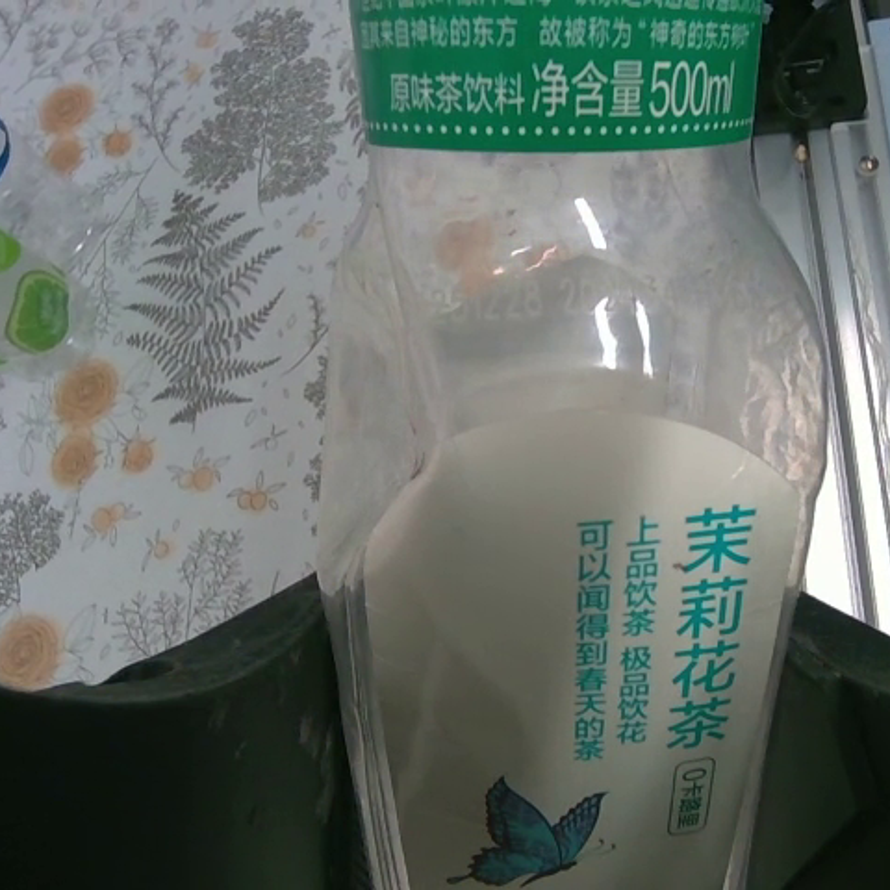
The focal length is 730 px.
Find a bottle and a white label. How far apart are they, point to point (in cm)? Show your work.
Bottle: at (577, 421), depth ~ 6.2 cm
White label: at (577, 573), depth ~ 6.8 cm
Difference in the image plane ~ 1.4 cm
Depth difference = 6.8 - 6.2 = 0.6 cm
Total distance = sqrt(difference in the image plane**2 + depth difference**2) = sqrt(1.4**2 + 0.6**2) = 1.5 cm
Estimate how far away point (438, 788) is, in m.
0.083
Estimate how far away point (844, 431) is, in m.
0.353
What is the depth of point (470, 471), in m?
0.064
